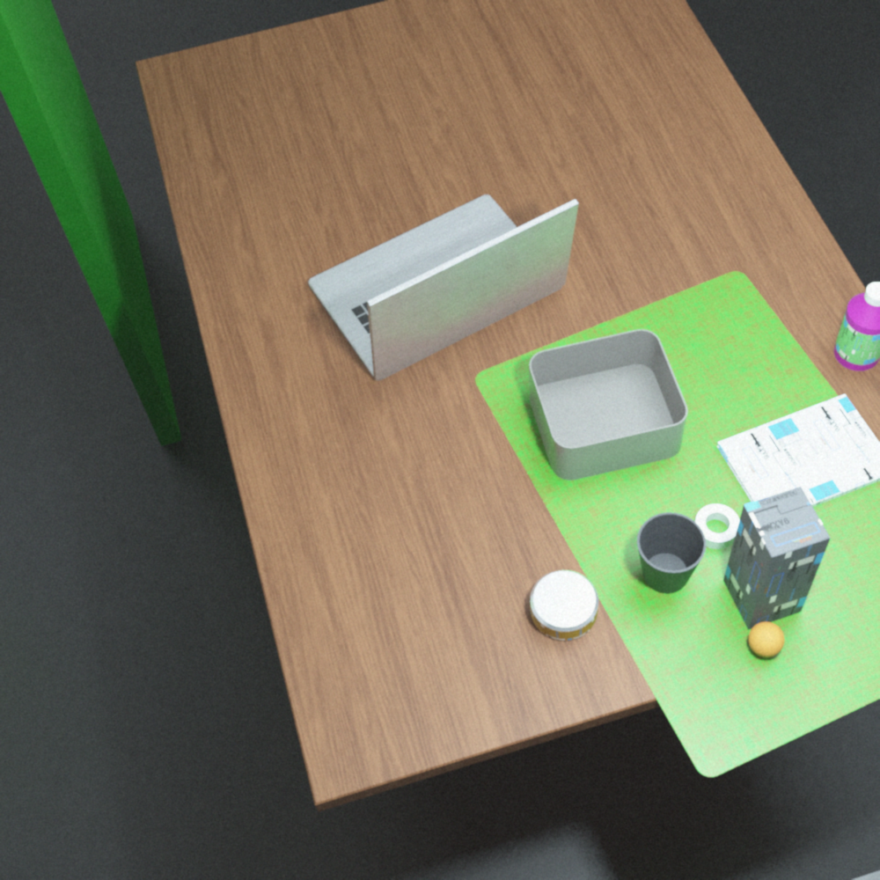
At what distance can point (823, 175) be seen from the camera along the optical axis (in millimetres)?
3006

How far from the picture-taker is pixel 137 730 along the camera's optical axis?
236.8 cm

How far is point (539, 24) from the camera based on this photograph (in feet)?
7.382

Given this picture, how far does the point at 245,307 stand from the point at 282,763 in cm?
86.5

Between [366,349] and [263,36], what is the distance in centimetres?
73.8

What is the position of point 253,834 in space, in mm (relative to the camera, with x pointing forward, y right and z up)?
(2251, -325, -688)

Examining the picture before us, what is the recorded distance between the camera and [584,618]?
5.235 feet

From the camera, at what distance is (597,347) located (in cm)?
178.4

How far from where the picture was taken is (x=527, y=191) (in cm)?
203.7

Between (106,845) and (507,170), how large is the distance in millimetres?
1346

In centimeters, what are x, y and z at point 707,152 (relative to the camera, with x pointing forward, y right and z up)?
(205.9, 42.6, 45.8)

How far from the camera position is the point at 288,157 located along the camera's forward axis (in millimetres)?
2110

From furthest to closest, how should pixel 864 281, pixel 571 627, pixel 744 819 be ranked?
pixel 864 281, pixel 744 819, pixel 571 627

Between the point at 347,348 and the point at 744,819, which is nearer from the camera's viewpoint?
the point at 347,348

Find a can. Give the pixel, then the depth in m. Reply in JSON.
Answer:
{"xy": [564, 605], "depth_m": 1.607}

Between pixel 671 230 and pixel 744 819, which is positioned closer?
pixel 671 230

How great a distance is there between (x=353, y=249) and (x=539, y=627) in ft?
2.297

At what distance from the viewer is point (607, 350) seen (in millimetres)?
1796
